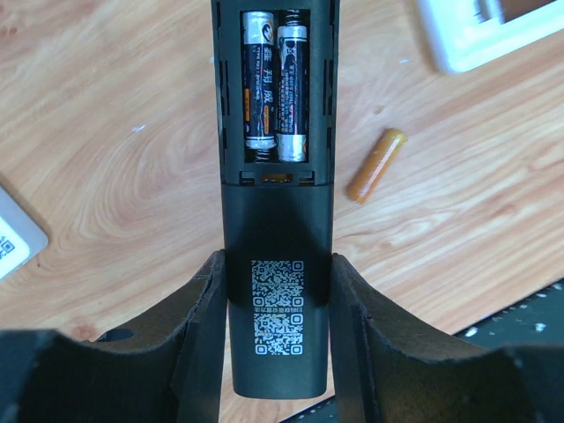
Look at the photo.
closest to lens, point (75, 367) or point (440, 18) ... point (75, 367)
point (196, 315) → point (386, 268) length (mm) ... 160
depth to point (18, 295) (mm) ... 219
distance from camera to point (386, 268) (mm) ... 224
range point (440, 18) to point (237, 100) (mm) ... 119
camera range to point (196, 315) (mm) ... 87
point (75, 367) ↔ point (18, 295) distance (mm) ... 226
